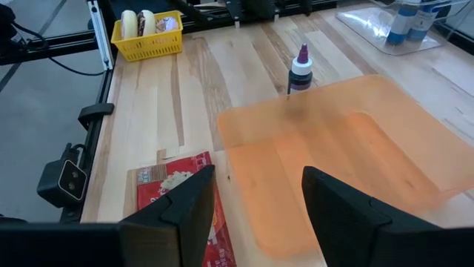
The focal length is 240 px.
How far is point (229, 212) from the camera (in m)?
0.30
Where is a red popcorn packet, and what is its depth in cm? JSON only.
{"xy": [181, 167], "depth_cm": 33.4}
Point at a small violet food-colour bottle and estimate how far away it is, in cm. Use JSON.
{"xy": [300, 78], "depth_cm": 34.6}
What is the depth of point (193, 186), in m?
0.08
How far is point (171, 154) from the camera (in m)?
0.37
